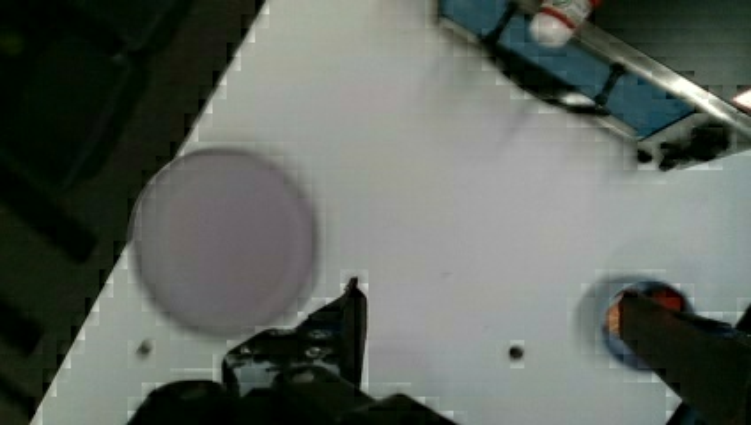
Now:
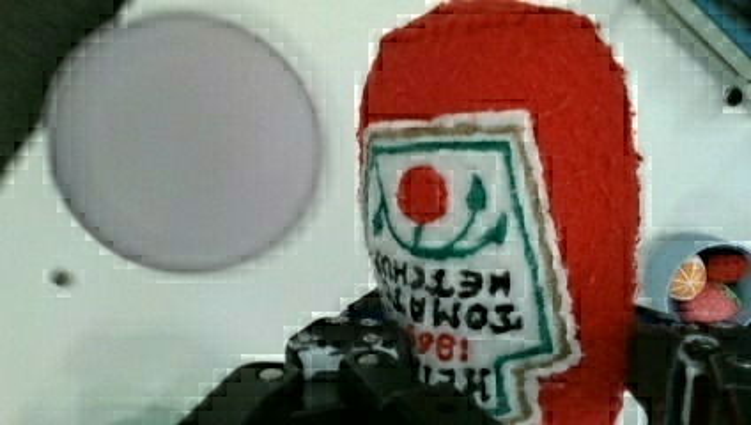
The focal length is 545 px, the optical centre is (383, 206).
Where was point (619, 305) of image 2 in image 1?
moved
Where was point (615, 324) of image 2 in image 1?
moved
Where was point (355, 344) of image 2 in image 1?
on the gripper
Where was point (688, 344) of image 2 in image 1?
on the gripper
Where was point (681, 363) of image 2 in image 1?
on the gripper
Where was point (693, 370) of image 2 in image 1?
on the gripper
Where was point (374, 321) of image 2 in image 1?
on the gripper
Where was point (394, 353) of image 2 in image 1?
on the gripper
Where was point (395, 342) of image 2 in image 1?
on the gripper
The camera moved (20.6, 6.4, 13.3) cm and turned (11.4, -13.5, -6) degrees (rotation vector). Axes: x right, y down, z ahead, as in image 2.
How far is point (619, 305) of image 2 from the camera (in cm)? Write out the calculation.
In image 1: it moved, so can't triangulate
Depth ≈ 12.4 cm
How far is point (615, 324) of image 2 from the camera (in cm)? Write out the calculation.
In image 1: it moved, so can't triangulate
Depth ≈ 12.5 cm
